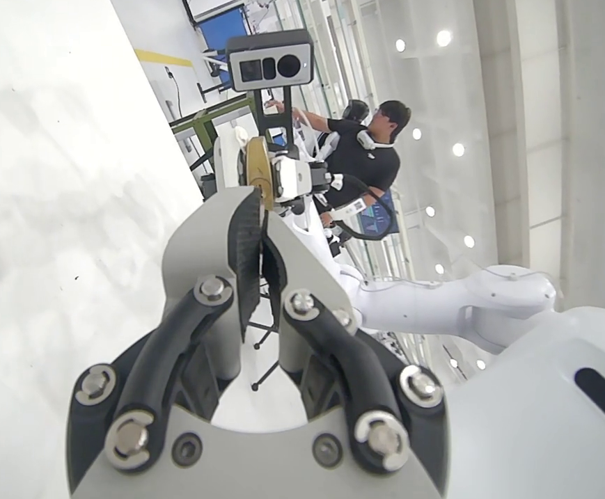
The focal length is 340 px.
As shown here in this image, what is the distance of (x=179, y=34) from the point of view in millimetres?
3965

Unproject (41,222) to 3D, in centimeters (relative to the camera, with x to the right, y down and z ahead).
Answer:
(-20.0, -1.9, 23.2)

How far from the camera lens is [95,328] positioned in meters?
0.262

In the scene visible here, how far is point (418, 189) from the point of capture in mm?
6059

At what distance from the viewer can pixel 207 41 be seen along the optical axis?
15.916ft

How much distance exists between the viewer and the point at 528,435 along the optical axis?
0.338 m

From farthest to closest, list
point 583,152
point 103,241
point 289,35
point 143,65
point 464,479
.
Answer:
1. point 583,152
2. point 143,65
3. point 464,479
4. point 103,241
5. point 289,35

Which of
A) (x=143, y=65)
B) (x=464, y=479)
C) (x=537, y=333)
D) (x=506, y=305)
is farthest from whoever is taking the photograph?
(x=143, y=65)

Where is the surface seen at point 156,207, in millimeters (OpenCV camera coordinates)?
(-206, -59, 451)

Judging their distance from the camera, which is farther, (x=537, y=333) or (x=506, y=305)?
(x=506, y=305)

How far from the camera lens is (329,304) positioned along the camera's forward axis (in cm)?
9.5

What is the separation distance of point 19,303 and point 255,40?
0.801 ft

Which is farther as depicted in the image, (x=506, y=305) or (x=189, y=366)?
(x=506, y=305)

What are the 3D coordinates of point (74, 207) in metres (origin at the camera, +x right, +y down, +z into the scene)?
(-0.204, -0.036, 0.274)

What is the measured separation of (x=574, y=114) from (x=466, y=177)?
180.0cm

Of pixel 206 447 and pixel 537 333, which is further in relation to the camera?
pixel 537 333

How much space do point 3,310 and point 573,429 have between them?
0.465m

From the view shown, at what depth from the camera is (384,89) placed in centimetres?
550.4

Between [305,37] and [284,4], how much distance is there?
20.142 feet

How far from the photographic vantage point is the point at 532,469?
1.045 ft

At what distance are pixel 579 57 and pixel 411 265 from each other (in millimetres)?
3885

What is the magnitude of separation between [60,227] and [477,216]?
228.13 inches

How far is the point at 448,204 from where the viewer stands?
5.706m
